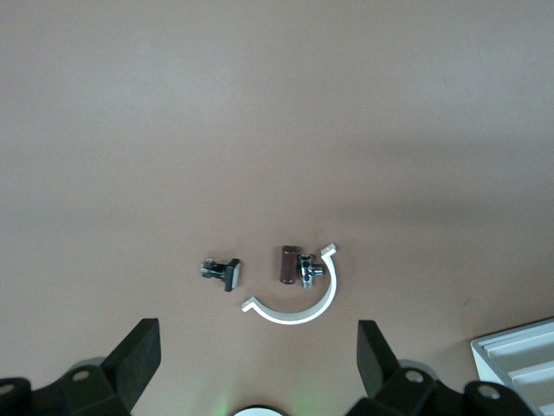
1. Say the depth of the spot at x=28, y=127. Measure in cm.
53.8 cm.
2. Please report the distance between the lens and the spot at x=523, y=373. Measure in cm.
53.5 cm.
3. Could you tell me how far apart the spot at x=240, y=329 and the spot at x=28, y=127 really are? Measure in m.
0.498 m.
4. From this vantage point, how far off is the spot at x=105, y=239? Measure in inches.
23.3 in.
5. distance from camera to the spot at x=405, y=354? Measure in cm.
63.9 cm.
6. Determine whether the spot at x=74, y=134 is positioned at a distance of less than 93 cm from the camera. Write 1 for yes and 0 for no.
1
